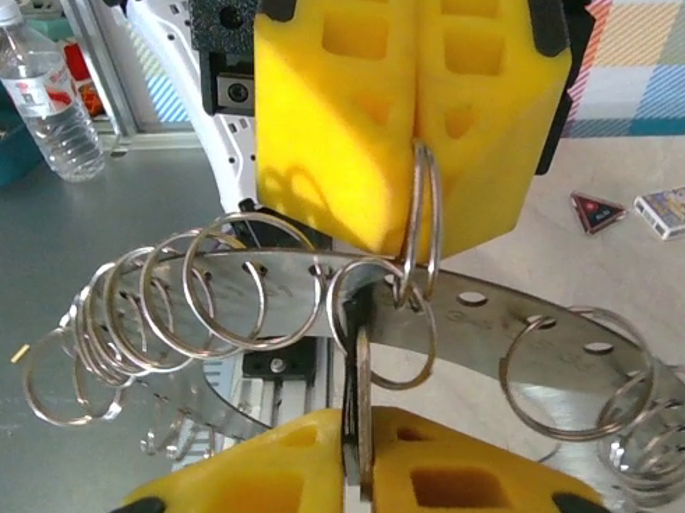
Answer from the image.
Prompt: So how far away from us is the spot at pixel 42,456 in this picture? Report lengths in cm. No need to be exact.
Response: 48cm.

Prompt: Determine whether the spot at pixel 191,73 is located at a distance greater than 30cm from the camera. Yes or no?
Response: Yes.

Prompt: How far do you reckon the spot at pixel 108,248 is from the spot at pixel 77,233? Report lengths in cm. No need to be exact.
Response: 5cm.

Prompt: How far into the scene is the spot at pixel 77,233, counting from the camera? Report lengths in cm. No need to be exact.
Response: 66cm.

Prompt: From the camera's point of view, how much farther is the spot at pixel 108,248 than the spot at pixel 321,222? Report lengths in cm. No need to be exact.
Response: 55cm.

Prompt: The spot at pixel 180,64 closer than 80cm to the lens? Yes or no?
Response: Yes.

